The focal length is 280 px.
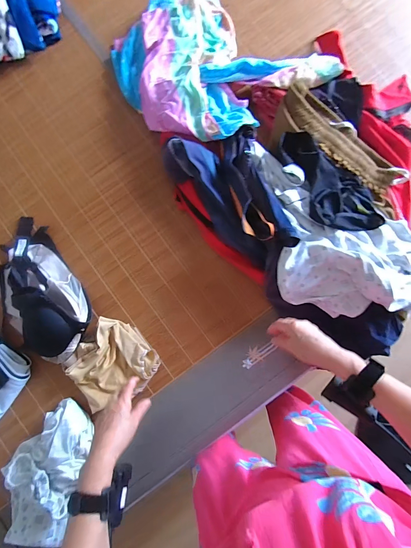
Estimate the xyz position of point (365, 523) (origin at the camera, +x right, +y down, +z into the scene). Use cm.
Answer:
(13.2, 20.7, 22.6)

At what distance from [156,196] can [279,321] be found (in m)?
0.436

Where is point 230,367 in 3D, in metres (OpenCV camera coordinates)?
(0.064, 0.247, 0.733)

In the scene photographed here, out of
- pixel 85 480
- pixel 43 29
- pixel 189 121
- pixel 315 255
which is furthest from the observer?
pixel 43 29

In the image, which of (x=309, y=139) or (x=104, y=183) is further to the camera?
(x=104, y=183)

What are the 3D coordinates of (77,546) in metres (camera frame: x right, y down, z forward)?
(-0.159, 0.340, 0.331)

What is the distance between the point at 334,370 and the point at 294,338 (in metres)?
0.076

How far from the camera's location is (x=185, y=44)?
716 mm

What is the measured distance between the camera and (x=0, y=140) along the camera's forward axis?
0.747 meters

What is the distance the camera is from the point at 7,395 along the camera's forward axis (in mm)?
641

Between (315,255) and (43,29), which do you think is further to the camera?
(43,29)

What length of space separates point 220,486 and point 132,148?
0.785 m

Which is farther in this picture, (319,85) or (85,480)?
(319,85)

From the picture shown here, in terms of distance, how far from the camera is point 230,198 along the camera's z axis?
669 millimetres

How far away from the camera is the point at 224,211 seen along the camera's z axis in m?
0.663

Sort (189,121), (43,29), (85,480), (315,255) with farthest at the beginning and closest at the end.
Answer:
(43,29) → (189,121) → (315,255) → (85,480)

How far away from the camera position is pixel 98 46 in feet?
2.513

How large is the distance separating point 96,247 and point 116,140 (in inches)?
11.37

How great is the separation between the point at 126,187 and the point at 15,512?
0.816 m

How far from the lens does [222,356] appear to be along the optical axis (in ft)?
2.412

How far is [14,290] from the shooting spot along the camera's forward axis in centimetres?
67.1

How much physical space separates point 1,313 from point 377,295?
87.3 centimetres

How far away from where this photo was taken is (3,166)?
0.734 meters
